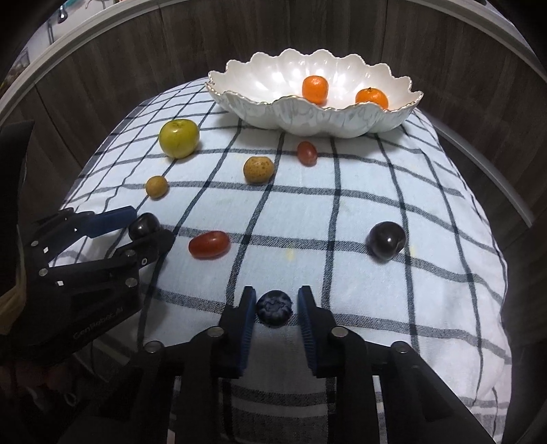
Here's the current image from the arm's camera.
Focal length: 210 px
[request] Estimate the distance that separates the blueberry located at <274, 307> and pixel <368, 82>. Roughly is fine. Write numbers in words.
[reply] Thirty-six centimetres.
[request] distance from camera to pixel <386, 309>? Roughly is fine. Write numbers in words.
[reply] Twelve centimetres.
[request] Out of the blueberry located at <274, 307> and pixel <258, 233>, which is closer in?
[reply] The blueberry located at <274, 307>.
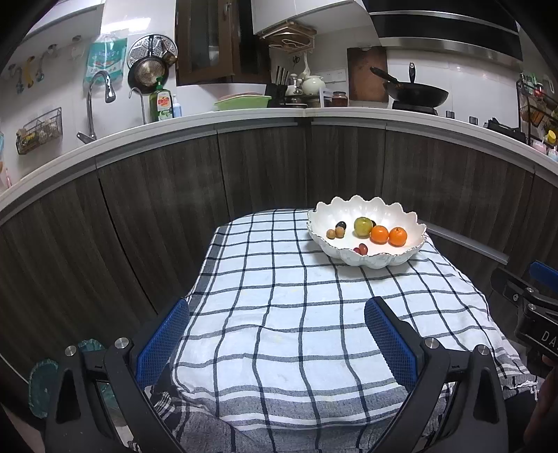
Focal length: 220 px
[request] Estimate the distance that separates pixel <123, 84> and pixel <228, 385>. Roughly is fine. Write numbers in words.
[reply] One hundred twenty-two centimetres.
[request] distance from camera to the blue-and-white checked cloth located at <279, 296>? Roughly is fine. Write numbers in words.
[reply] Thirty-seven centimetres.
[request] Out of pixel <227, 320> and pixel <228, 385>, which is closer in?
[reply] Pixel <228, 385>.
